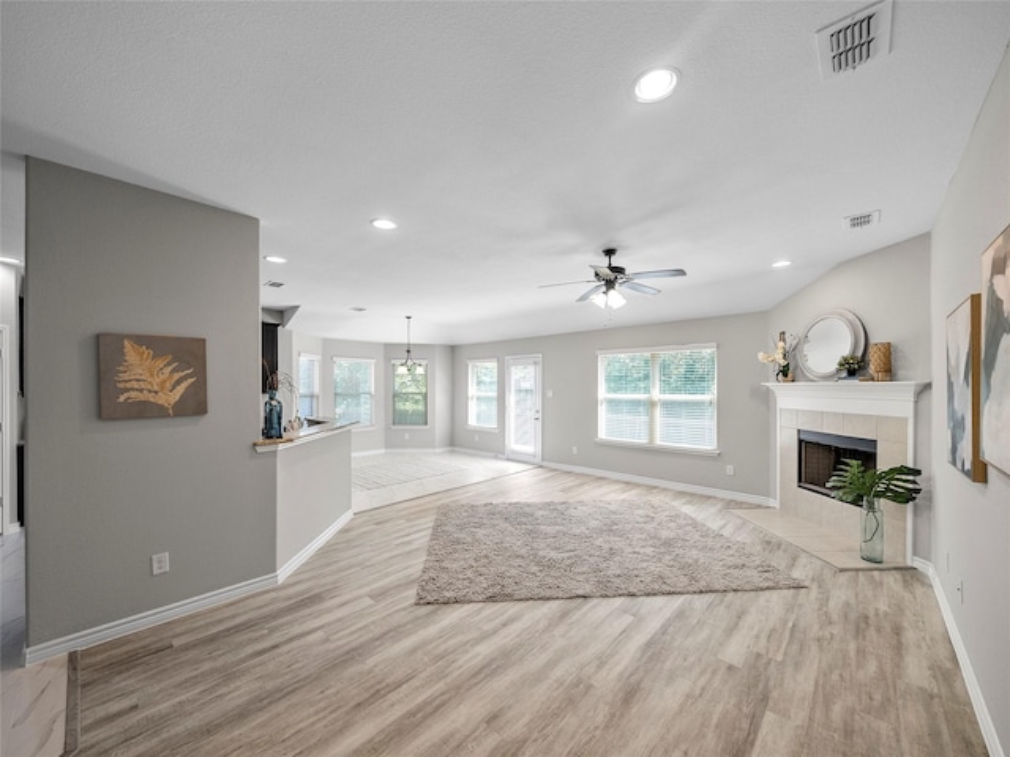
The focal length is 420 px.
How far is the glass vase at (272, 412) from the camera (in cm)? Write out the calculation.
Endpoints: (273, 391), (272, 439)
Actual size: about 36.6 cm
Apparent size = sqrt((273 - 272)^2 + (439 - 391)^2) = 48 px
Distance = focal length * actual size / apparent size = 420 * 36.6 / 48 = 320.2 cm
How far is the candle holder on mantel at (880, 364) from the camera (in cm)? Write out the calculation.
Endpoints: (880, 342), (880, 381)
Actual size: about 33.4 cm
Apparent size = 381 - 342 = 39 px
Distance = focal length * actual size / apparent size = 420 * 33.4 / 39 = 359.7 cm
